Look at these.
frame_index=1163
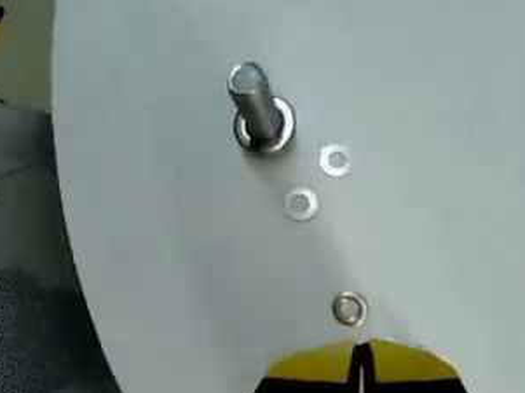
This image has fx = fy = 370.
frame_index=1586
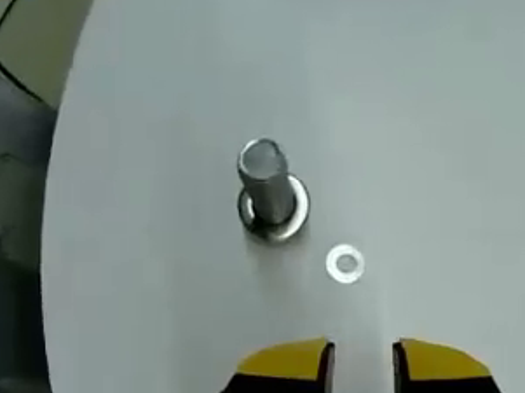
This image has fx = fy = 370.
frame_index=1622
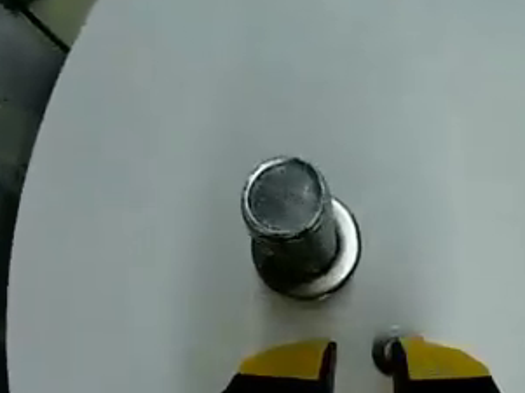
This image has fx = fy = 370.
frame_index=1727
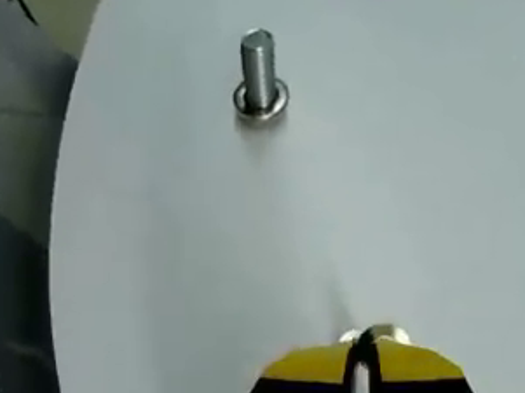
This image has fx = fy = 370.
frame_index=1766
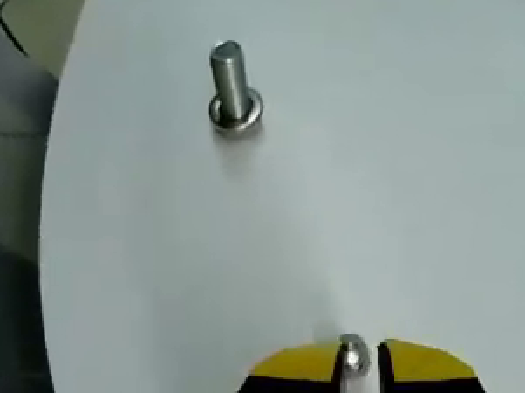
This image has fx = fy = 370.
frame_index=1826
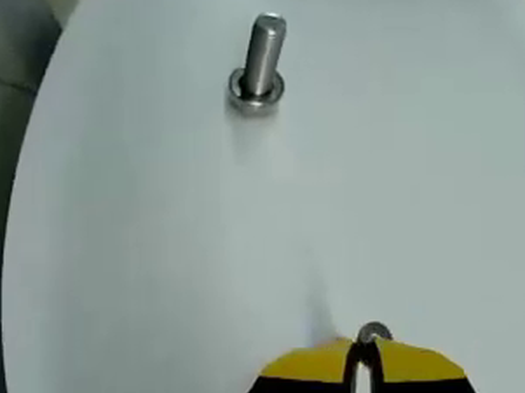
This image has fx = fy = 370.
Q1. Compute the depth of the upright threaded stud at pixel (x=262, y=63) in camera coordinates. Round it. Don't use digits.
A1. Twenty centimetres.

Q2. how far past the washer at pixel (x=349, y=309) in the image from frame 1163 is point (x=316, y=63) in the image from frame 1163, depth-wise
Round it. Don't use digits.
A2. Four centimetres.

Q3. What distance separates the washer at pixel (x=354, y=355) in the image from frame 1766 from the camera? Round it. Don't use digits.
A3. Seventeen centimetres.

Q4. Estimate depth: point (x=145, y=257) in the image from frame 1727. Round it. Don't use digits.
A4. Twenty-one centimetres.

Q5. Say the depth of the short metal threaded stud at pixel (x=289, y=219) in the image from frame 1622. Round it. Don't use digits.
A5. Seven centimetres.

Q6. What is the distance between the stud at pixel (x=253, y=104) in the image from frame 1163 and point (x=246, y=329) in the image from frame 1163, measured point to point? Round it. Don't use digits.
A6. Twelve centimetres.

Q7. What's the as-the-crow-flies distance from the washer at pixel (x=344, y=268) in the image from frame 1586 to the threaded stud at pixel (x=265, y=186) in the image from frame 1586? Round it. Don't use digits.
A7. Seven centimetres.

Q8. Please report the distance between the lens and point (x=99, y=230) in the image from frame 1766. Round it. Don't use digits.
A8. Twenty-three centimetres.

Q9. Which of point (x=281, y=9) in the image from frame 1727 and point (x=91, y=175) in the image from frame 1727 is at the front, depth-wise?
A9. Point (x=91, y=175) in the image from frame 1727.

